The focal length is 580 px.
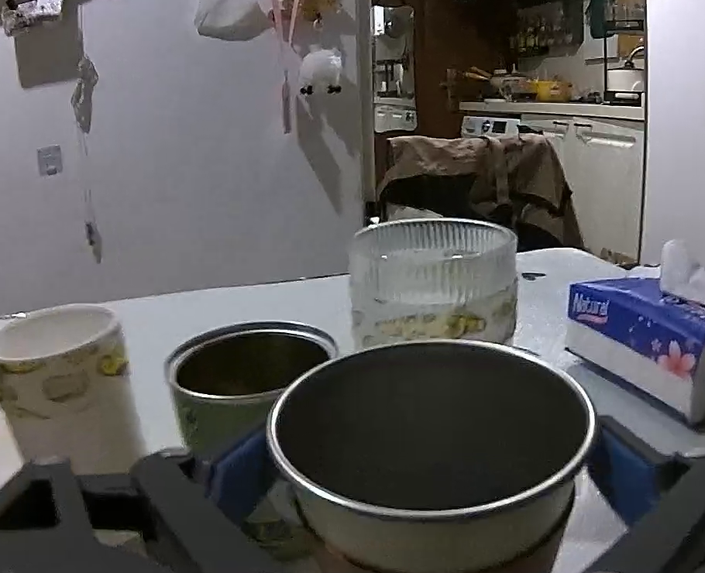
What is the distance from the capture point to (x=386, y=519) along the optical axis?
0.096 meters

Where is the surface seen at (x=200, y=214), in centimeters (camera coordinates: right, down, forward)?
(-31.3, -14.5, 114.7)

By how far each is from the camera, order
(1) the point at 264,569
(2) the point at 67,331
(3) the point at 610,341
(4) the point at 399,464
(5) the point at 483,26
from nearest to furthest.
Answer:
(1) the point at 264,569 → (4) the point at 399,464 → (2) the point at 67,331 → (3) the point at 610,341 → (5) the point at 483,26

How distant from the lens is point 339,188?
47.08 inches

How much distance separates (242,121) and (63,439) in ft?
3.255

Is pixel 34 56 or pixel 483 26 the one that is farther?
pixel 483 26

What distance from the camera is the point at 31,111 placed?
1008mm

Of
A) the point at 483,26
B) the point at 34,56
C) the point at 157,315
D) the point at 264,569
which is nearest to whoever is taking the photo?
the point at 264,569

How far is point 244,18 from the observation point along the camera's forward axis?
1047mm

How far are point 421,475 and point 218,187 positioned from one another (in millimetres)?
1054

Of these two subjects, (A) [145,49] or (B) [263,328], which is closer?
(B) [263,328]

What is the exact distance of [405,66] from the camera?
317.7 centimetres

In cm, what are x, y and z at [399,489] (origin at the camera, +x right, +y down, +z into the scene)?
(1.2, 5.8, 15.8)

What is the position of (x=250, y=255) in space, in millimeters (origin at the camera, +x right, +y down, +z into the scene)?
(-213, -64, 1190)

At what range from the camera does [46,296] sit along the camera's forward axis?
111.4cm

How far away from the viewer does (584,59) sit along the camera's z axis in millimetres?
2636

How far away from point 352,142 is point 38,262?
71.8cm

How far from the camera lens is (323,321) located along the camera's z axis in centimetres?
49.0

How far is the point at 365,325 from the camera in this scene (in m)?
0.237

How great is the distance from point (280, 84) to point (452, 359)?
41.36 inches

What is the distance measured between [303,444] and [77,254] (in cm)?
112.9

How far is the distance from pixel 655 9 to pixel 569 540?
6.181ft

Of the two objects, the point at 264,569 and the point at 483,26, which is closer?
the point at 264,569
